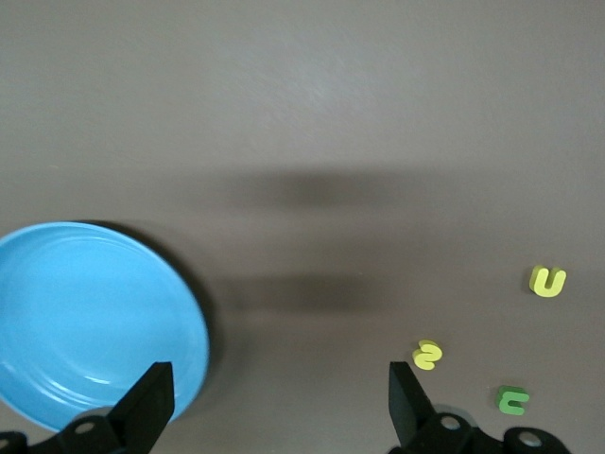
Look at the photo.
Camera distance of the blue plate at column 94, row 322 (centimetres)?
I'd estimate 31.4cm.

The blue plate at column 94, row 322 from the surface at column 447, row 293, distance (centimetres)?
It's about 30.2cm.

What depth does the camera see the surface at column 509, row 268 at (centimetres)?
29.8cm or so.

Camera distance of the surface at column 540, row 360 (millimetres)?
320mm.

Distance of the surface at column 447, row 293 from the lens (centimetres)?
Depth: 30.5cm.

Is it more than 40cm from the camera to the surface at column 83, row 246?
Nope.

